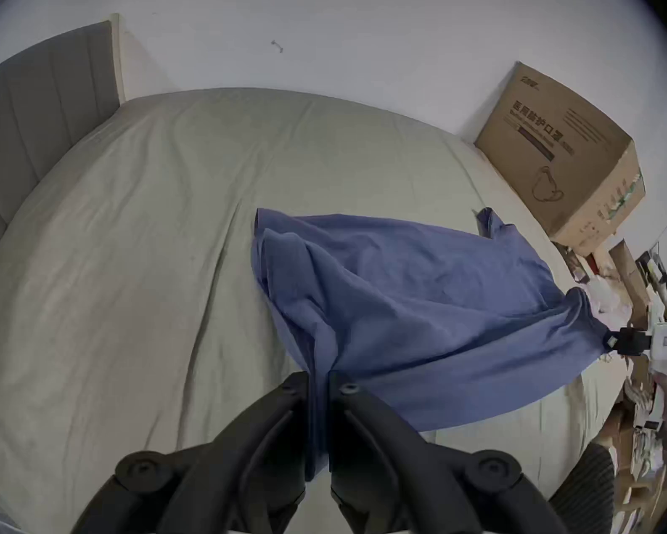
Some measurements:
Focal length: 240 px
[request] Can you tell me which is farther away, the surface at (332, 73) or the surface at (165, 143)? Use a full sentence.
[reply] Comparing how far the surface at (332, 73) and the surface at (165, 143) are from the camera, the farther is the surface at (332, 73).
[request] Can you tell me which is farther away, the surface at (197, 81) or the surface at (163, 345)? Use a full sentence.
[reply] Comparing how far the surface at (197, 81) and the surface at (163, 345) are from the camera, the farther is the surface at (197, 81).
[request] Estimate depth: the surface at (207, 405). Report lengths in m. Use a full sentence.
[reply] The depth of the surface at (207, 405) is 0.164 metres.
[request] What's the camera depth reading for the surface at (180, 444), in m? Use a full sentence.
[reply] Measured from the camera, the surface at (180, 444) is 0.136 metres away.
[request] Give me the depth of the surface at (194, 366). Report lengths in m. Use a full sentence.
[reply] The camera is separated from the surface at (194, 366) by 0.179 metres.
